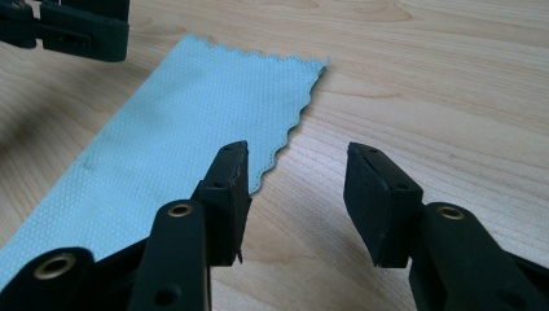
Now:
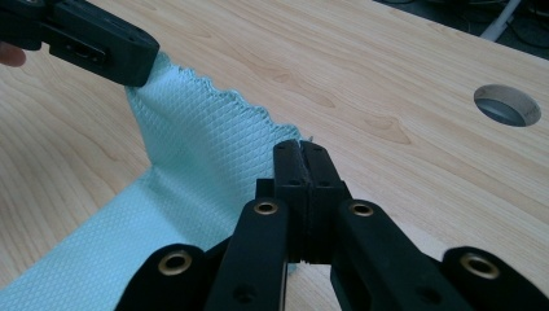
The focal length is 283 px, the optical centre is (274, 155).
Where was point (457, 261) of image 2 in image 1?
on the gripper
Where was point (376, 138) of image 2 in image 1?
[368, 23]
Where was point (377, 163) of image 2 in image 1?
[372, 48]
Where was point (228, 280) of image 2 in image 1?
on the gripper
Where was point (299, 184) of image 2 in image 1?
on the gripper
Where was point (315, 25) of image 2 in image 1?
out of view
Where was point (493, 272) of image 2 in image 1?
on the gripper
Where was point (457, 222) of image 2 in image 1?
[480, 85]
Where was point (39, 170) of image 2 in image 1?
[36, 136]
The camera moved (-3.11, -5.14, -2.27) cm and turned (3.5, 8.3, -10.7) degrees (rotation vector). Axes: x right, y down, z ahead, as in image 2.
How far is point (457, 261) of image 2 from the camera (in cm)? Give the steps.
Match in image 1: it moves with the camera, so can't triangulate
Depth: about 5.5 cm
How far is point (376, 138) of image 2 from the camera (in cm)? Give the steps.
Match in image 1: (368, 23)
Lens distortion: small
Without the rotation = (368, 23) rotated by (-3.5, -8.3, 10.7) degrees = (342, 63)
Disparity in y = 63 - 138 = -75 px
Pixels from centre = 63 - 155 = -92 px
Depth = (focal length * move down - pixels from centre * move ahead) / disparity = (283 * (-5.14) - (-92) * (-2.27)) / (-75) = (-1454.62 - 208.84) / (-75) = -1663.46 / (-75) = 22.2 cm
